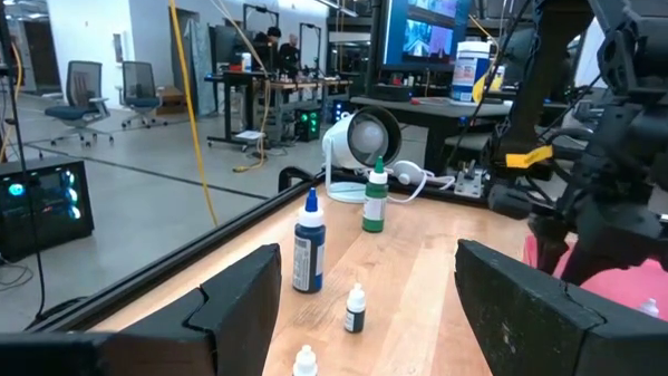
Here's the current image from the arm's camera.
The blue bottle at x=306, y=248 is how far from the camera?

0.38 m, roughly.

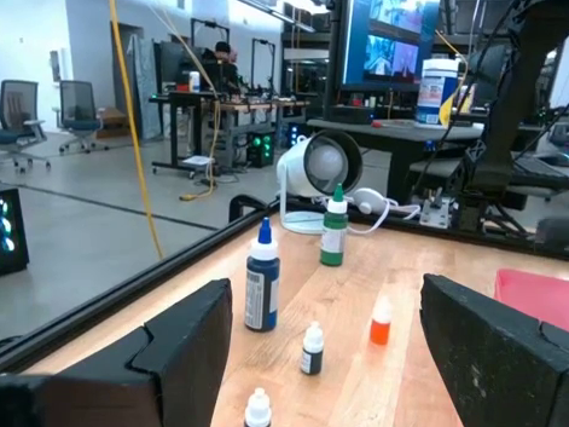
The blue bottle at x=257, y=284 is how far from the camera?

0.38 m, roughly.

